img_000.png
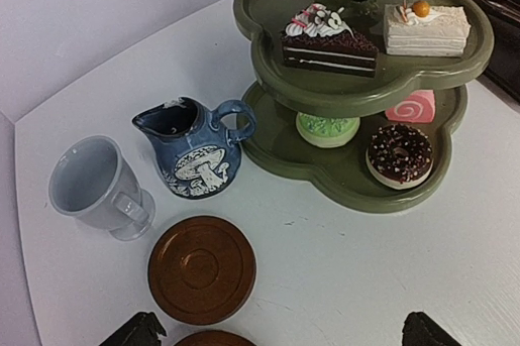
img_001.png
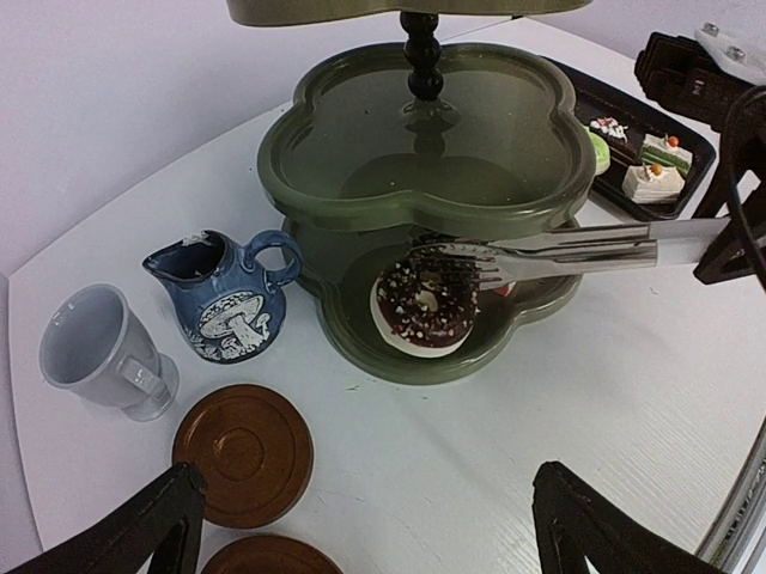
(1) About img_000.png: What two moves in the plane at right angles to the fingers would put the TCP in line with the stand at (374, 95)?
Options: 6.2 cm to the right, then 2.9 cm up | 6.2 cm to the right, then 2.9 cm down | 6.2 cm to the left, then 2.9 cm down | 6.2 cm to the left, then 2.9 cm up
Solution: 6.2 cm to the right, then 2.9 cm up
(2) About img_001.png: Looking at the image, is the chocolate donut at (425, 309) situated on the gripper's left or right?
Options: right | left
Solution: right
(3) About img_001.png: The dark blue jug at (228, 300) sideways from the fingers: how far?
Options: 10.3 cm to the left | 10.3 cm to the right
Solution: 10.3 cm to the left
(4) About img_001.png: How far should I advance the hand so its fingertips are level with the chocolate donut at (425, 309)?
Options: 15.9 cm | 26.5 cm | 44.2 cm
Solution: 15.9 cm
